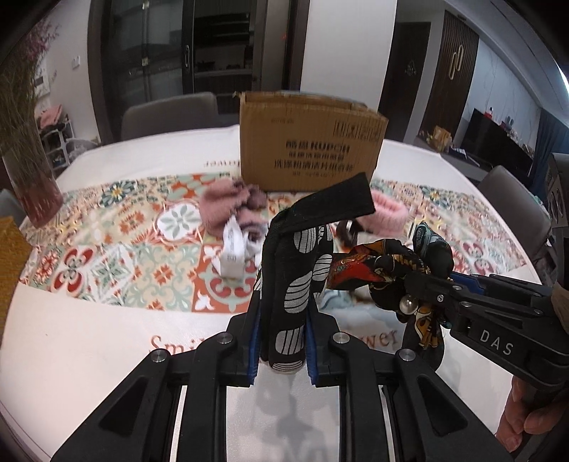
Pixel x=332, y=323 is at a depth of 9.0 centimeters.
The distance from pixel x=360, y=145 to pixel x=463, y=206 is 38.3 centimeters.
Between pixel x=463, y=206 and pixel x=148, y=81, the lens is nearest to pixel x=463, y=206.
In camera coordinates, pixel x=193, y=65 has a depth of 103.6 centimeters.
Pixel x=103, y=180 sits 39.0 centimeters from the camera.
